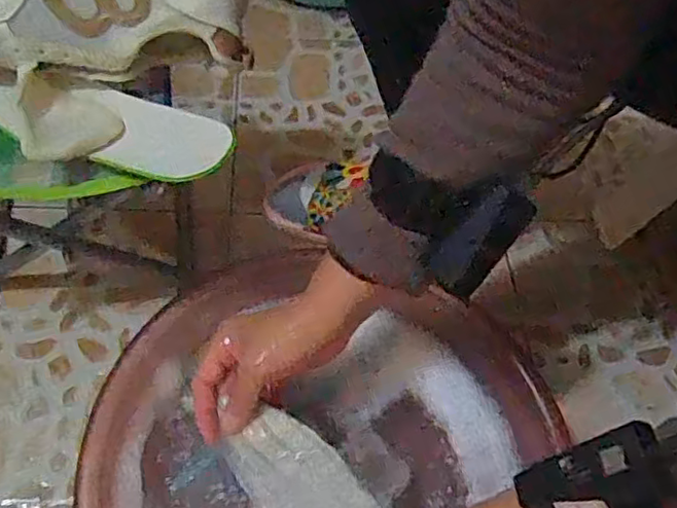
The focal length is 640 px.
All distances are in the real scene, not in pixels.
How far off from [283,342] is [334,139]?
0.379 metres

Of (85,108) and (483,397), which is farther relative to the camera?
(483,397)

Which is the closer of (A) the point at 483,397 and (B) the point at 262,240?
(A) the point at 483,397

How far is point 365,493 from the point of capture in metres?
0.472

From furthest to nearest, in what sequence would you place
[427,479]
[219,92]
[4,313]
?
[219,92] > [4,313] > [427,479]

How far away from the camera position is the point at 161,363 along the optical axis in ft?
1.657

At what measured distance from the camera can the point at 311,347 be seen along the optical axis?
45.7cm

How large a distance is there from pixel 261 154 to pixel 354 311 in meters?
0.334

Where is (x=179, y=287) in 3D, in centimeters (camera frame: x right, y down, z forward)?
(-15.9, 3.3, 63.5)

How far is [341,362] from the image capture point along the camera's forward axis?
57.0 cm

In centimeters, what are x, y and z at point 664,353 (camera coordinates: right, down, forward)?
(32.1, 9.7, 66.6)

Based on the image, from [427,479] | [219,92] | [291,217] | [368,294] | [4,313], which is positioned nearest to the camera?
[368,294]

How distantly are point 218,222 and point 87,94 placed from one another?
0.210 metres

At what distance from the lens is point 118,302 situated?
0.621 metres

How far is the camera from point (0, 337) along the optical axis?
586 mm

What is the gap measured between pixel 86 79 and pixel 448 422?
409mm

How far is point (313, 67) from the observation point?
32.69 inches

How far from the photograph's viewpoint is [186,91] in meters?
0.765

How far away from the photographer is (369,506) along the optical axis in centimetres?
47.1

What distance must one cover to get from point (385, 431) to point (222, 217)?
272 millimetres

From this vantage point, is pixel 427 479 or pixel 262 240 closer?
pixel 427 479

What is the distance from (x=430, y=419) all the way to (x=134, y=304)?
0.299 metres

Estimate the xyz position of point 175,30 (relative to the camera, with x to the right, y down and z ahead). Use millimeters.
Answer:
(-122, -168, 464)
